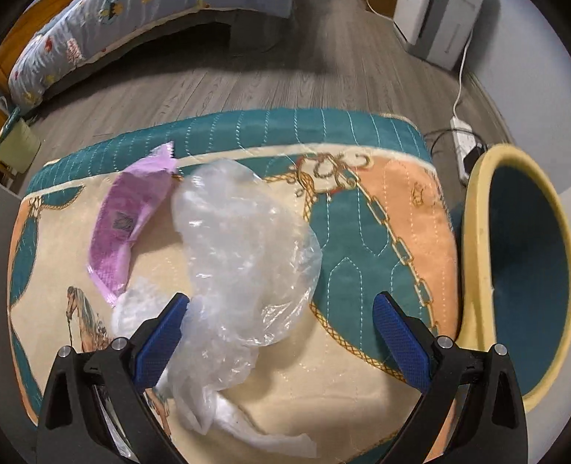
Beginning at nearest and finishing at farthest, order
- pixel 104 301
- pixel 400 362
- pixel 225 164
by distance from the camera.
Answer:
1. pixel 400 362
2. pixel 225 164
3. pixel 104 301

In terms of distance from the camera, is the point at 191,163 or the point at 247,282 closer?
the point at 247,282

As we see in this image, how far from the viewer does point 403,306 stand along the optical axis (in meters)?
0.113

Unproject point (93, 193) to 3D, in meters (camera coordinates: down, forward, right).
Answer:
(-0.035, 0.145, -0.169)

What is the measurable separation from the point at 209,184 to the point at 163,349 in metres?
0.074

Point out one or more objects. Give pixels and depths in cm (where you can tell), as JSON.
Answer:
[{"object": "clear plastic bag", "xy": [240, 250]}, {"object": "pink wrapper", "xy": [118, 228], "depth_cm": 12.1}, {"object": "power strip", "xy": [461, 139], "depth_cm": 42.5}, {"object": "quilted cushion", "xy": [358, 380], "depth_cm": 10.3}, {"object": "yellow-rimmed round seat", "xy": [480, 228]}]

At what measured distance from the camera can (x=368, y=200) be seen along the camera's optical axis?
0.428 ft

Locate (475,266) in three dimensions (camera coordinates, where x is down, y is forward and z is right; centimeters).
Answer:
(2.0, 9.8, 11.3)

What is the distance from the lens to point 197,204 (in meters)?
0.092

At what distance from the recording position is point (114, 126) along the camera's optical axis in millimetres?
497

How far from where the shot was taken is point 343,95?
49.7cm

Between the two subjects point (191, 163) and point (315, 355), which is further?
point (191, 163)

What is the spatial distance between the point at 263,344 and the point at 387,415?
0.304 ft

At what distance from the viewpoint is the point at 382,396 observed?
0.318 feet

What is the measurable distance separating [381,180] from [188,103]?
1.895 ft

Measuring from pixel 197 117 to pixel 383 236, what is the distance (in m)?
0.159

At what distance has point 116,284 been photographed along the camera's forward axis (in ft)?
0.399

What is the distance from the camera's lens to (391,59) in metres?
0.585
